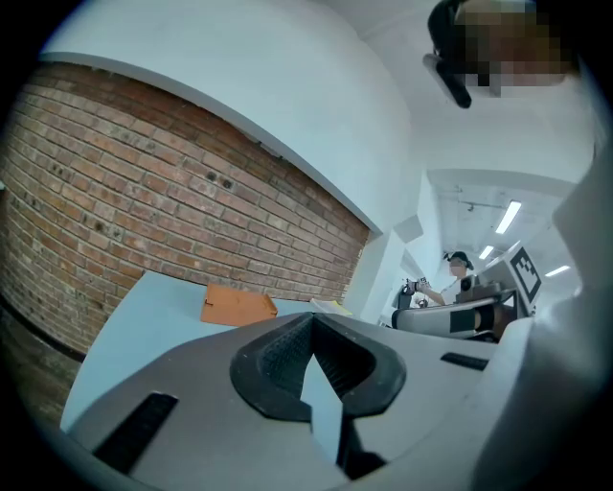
Measure the straight-line distance from the spot at pixel <301, 202> to the orange flat box seen at <238, 307>. Use centimetres. Use a full sentence. Answer 'skip' if you can't see it.
The direct distance between the spot at pixel <301, 202> and the orange flat box seen at <238, 307> works out to 56.1 centimeters.
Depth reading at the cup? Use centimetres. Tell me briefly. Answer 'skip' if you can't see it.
skip
How much distance separates the camera from the spot at pixel <210, 309>? Use centimetres. Tell me briefly.
The depth of the spot at pixel <210, 309> is 34.4 centimeters.
